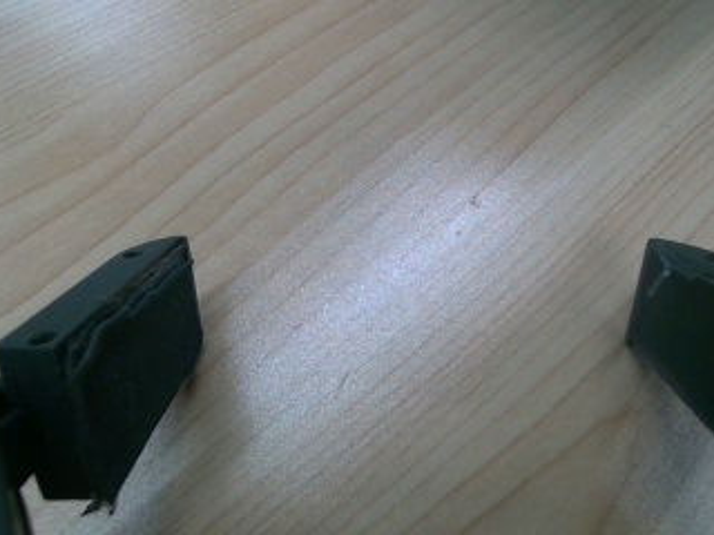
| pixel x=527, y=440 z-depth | 3.6 inches |
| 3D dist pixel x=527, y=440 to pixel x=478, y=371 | 0.6 inches |
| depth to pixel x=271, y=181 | 4.6 inches |
